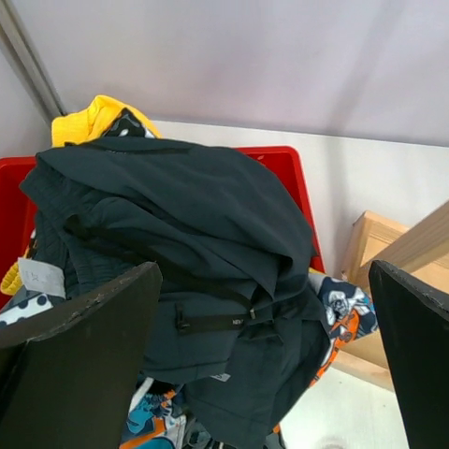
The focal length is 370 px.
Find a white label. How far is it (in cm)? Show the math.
Pixel: (41, 276)
Opposite edges: (19, 272), (64, 283)
Apparent span = √((64 − 19)² + (283 − 272)²) = 46 px
Real span ≈ 3.8 cm
Depth = focal length × real span / apparent span = 370 × 3.8 / 46 = 30.6 cm
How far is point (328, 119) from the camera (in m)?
0.658
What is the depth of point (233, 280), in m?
0.363
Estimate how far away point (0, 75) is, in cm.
48.6
